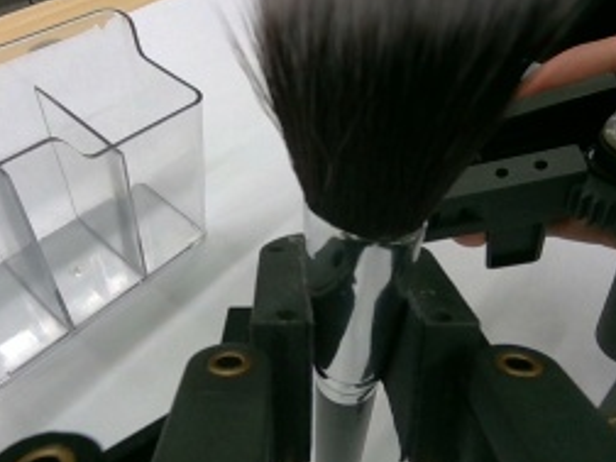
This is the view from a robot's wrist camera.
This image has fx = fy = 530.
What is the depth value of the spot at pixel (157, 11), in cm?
44.2 centimetres

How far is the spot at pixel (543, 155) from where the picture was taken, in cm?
15.1 centimetres

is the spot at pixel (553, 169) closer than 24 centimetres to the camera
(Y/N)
Y

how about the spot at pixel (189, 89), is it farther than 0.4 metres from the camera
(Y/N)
N

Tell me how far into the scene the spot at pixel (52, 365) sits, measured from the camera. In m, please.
0.226 metres

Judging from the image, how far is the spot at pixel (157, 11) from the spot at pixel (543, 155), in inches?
15.1 inches

